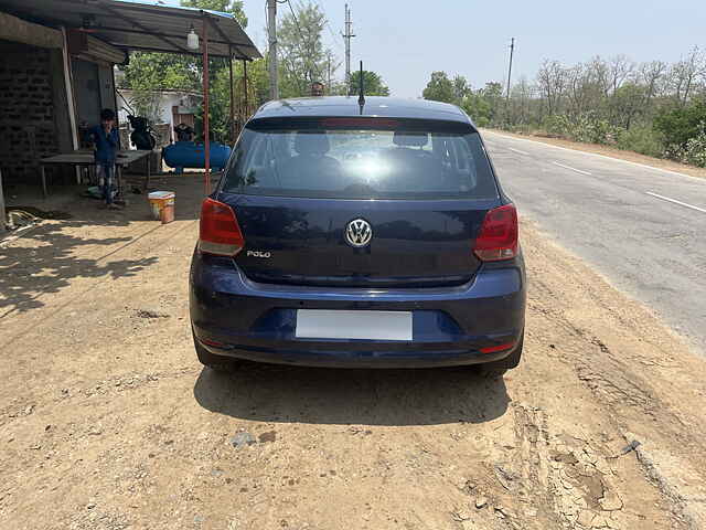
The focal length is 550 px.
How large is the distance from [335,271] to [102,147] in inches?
301

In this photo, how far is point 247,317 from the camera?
2.88 metres

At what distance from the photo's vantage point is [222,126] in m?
27.1

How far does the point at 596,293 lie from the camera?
531cm

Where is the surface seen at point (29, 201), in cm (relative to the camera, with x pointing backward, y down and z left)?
(-955, -110, 562)

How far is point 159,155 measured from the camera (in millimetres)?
14969

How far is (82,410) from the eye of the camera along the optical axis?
124 inches

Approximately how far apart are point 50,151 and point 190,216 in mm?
4806

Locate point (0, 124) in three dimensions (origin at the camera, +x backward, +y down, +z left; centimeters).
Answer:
(-1161, -297, 744)

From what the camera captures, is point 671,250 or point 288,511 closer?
point 288,511

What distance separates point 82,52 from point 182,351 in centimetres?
1059

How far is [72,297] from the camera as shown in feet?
16.6

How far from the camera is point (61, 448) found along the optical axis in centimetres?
280

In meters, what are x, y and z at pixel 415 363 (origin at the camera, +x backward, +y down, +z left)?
(-2.89, 0.52, -0.33)

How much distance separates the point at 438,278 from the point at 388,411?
86cm

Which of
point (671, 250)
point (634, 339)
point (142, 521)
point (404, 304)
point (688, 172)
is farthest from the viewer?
point (688, 172)

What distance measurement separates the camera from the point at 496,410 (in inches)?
126

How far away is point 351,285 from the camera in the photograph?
2850mm

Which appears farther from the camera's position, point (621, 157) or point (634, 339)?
point (621, 157)

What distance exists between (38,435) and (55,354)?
109 cm

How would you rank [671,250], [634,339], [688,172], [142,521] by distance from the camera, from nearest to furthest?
[142,521] → [634,339] → [671,250] → [688,172]

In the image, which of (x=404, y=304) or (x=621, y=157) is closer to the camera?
(x=404, y=304)

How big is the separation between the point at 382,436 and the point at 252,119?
6.33ft
